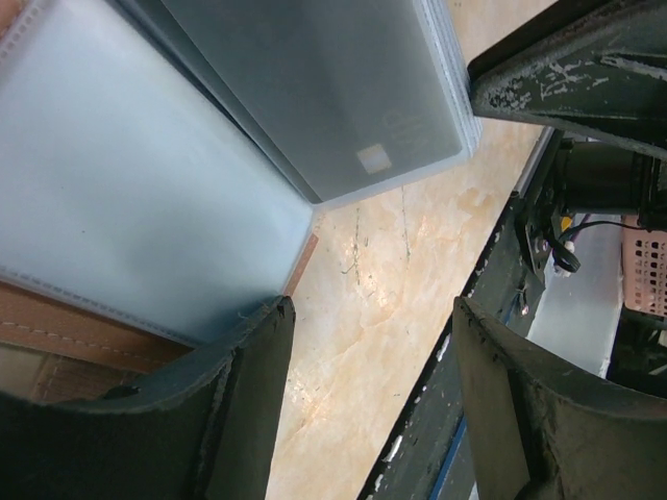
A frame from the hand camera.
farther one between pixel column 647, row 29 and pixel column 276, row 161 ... pixel column 276, row 161
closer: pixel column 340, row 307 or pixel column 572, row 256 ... pixel column 340, row 307
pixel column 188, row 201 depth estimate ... 12.4 cm
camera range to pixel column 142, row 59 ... 11.3 cm
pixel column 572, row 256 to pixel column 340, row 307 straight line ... 28.4 cm
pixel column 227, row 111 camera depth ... 12.9 cm
